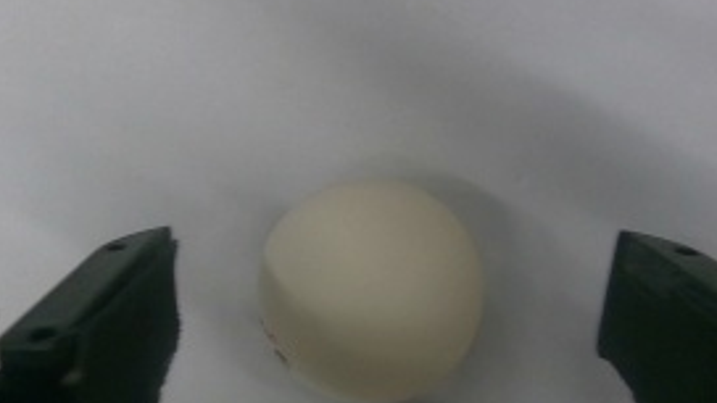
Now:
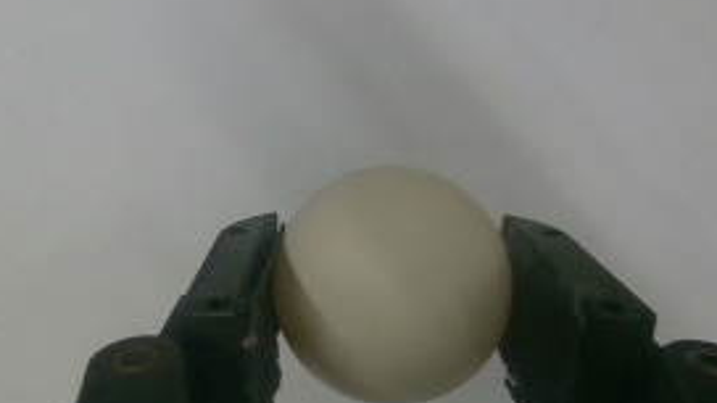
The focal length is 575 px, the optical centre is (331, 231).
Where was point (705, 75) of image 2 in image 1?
out of view
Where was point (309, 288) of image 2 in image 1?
moved
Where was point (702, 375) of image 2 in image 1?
on the gripper
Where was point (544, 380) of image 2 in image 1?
on the gripper
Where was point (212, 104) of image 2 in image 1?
out of view
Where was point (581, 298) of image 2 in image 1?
on the gripper
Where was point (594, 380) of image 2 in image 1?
on the gripper
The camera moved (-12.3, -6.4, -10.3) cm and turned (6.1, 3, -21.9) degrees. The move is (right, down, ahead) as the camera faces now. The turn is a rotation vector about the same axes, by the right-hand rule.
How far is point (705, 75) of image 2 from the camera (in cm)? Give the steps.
Same point in image 1: out of view, so can't triangulate
Depth ~ 25.3 cm
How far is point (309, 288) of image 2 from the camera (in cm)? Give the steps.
Same point in image 1: it moved, so can't triangulate
Depth ~ 9.0 cm
